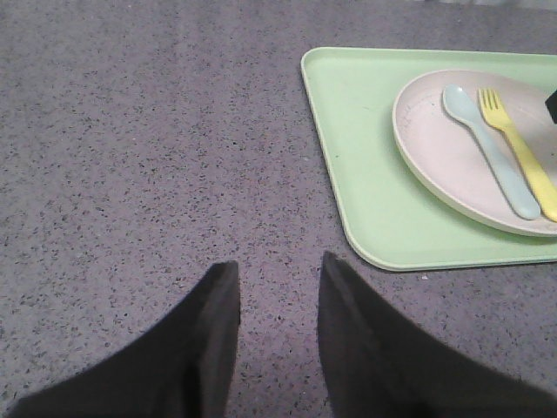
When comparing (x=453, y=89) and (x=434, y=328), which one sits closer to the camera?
(x=434, y=328)

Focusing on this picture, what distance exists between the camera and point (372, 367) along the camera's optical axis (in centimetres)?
7.3

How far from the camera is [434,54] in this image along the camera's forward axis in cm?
48.5

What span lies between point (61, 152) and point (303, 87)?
0.755 ft

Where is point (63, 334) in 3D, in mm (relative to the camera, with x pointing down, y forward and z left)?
(85, 253, 126)

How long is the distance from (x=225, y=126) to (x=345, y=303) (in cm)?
30.7

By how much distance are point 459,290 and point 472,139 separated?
16.3 cm

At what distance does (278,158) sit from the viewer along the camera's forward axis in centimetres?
36.5

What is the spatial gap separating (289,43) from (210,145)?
184 mm

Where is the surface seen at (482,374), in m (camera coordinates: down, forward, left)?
(0.029, 0.067, -0.032)

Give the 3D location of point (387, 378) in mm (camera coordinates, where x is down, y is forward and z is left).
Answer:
(29, 67, -17)

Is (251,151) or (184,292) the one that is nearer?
(184,292)

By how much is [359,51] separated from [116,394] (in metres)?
0.458

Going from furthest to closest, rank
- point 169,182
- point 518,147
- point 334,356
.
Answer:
point 518,147 → point 169,182 → point 334,356

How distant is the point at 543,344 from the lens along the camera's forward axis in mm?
289

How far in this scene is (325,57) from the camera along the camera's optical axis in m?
0.463

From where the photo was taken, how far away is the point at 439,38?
530 mm

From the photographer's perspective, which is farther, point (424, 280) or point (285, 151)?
point (285, 151)

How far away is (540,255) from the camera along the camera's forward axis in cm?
32.1

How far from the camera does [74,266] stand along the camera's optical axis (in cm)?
28.1

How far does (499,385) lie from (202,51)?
17.20 inches

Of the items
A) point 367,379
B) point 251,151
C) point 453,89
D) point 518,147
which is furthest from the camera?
point 453,89

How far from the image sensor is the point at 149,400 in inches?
2.29
